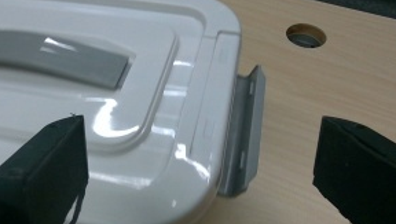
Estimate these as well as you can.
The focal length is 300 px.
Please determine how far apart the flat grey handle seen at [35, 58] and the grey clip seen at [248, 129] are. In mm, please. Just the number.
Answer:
130
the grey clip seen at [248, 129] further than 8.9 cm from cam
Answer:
Yes
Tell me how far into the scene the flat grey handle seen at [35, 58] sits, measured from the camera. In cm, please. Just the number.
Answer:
16.7
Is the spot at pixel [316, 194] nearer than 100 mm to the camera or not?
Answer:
No
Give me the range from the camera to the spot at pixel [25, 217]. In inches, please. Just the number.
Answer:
2.3
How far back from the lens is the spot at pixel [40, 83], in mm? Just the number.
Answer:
166
